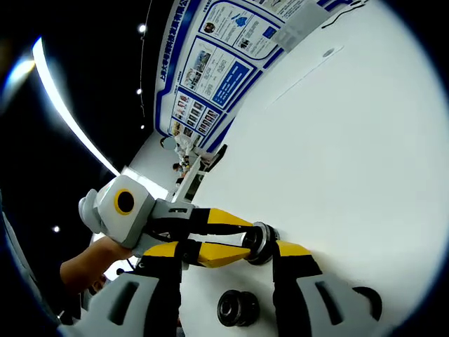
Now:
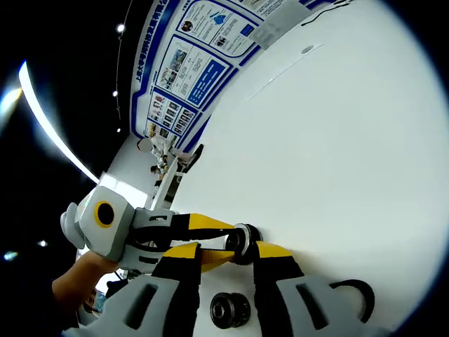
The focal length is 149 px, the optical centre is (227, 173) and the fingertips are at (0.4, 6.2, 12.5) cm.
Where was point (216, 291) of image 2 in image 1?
[226, 288]
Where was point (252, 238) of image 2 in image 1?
[270, 237]
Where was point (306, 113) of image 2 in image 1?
[328, 117]
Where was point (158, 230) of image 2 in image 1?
[176, 222]
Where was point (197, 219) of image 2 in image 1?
[217, 214]
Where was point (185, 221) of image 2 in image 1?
[205, 215]
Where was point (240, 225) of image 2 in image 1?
[259, 224]
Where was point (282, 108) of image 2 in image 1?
[305, 112]
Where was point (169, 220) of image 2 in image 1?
[189, 213]
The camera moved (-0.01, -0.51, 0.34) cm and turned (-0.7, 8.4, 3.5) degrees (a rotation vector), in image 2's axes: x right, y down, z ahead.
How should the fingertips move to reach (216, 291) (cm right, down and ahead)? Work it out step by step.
In image 1: (226, 288)
Lens distortion: too large to triangulate
Estimated depth ≈ 14.0 cm
Right of the camera ≈ -1.3 cm
Down from the camera ≈ 14.5 cm
From the fingertips = (right, down, depth) - fingertips = (-1.3, 14.5, 14.0) - (0.4, 6.2, 12.5) = (-1.7, 8.3, 1.5) cm
Between the fingers? no
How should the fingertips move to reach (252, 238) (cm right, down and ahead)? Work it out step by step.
In image 1: (270, 237)
Lens distortion: small
With the camera's turn undone = (270, 237) rotated by (0.7, -8.4, -3.5) degrees = (251, 231)
Parallax in y = 231 - 238 = -7 px, too small to triangulate
Estimated depth ≈ 12.5 cm
Right of the camera ≈ 2.3 cm
Down from the camera ≈ 5.8 cm
From the fingertips = (right, down, depth) - fingertips = (2.3, 5.8, 12.5) - (0.4, 6.2, 12.5) = (1.9, -0.4, 0.0) cm
Between the fingers? yes
